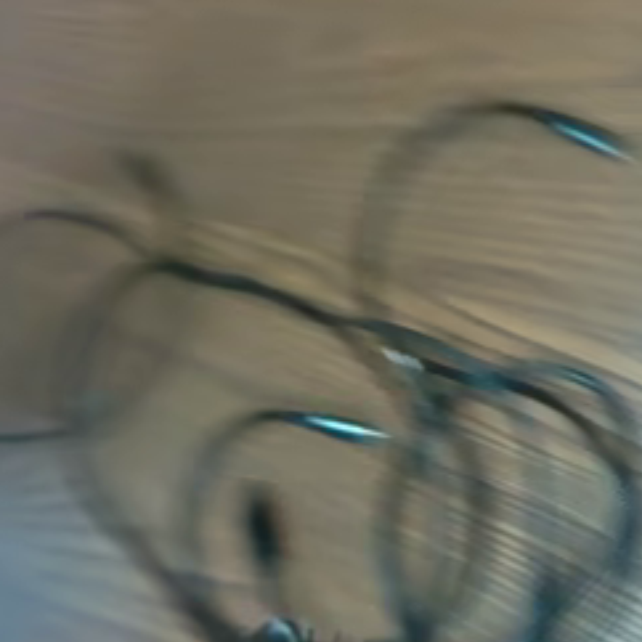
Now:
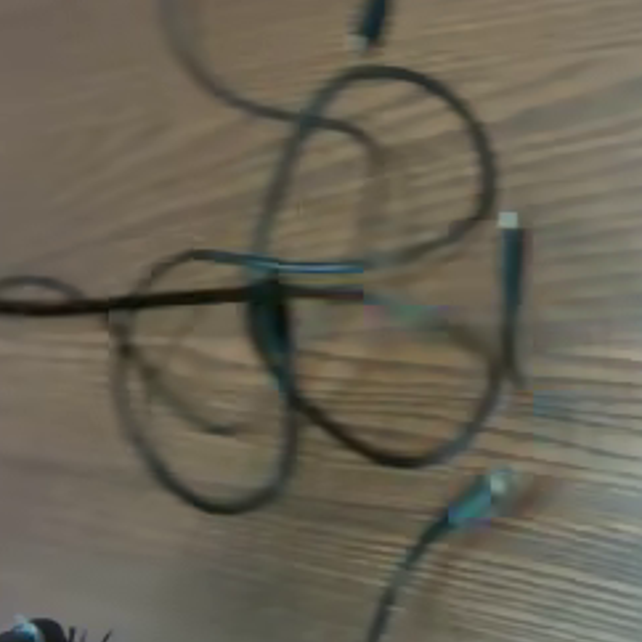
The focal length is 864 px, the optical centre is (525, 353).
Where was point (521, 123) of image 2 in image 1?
out of view
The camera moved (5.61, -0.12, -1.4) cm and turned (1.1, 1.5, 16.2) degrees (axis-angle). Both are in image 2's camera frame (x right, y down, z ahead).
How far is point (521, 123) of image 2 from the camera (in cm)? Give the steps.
In image 1: out of view, so can't triangulate
Depth by eye: about 36.9 cm
